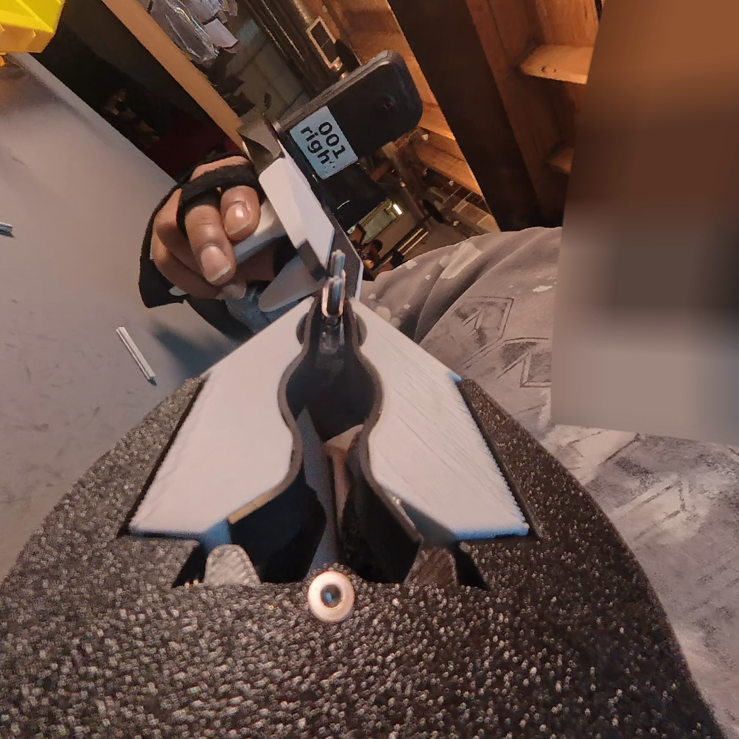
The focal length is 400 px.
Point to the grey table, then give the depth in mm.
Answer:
[18, 383], 155 mm

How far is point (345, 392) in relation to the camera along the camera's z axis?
18.63 inches

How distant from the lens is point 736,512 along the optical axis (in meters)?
0.206

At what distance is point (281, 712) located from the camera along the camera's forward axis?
0.146 ft

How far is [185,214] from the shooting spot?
18.3cm

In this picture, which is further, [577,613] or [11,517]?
[11,517]

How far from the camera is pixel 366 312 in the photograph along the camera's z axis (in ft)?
0.408

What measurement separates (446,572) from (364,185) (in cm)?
151.3

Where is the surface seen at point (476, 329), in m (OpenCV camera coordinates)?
(0.090, -0.037, 0.350)

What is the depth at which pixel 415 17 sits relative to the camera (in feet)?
11.741

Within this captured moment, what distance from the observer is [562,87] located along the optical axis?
3910 millimetres

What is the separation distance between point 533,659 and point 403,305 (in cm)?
39.8

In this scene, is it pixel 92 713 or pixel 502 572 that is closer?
pixel 92 713

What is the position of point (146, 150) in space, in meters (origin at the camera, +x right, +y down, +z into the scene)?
(-0.348, -0.343, 0.568)

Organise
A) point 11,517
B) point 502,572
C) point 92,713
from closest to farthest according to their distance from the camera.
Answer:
point 92,713
point 502,572
point 11,517

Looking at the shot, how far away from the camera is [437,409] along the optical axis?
0.296 feet

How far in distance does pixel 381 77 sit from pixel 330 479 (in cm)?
28.8

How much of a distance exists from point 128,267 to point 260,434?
283 mm
